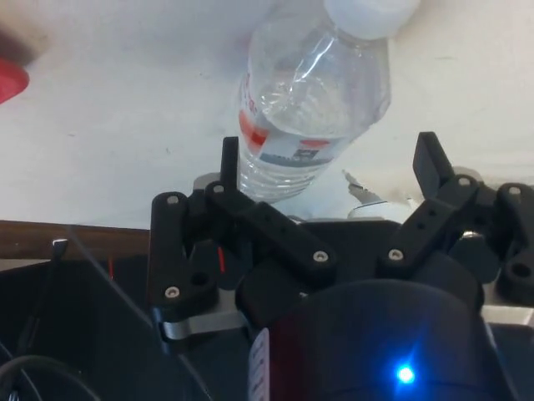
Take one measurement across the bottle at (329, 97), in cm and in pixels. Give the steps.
True size: about 6.6 cm
Opposite edges: (246, 74), (384, 113)
Size in the image = sqrt((384 - 246)^2 + (113 - 74)^2) = 143 px
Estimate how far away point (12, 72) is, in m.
0.23
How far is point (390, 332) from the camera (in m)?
0.11
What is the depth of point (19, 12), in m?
0.22
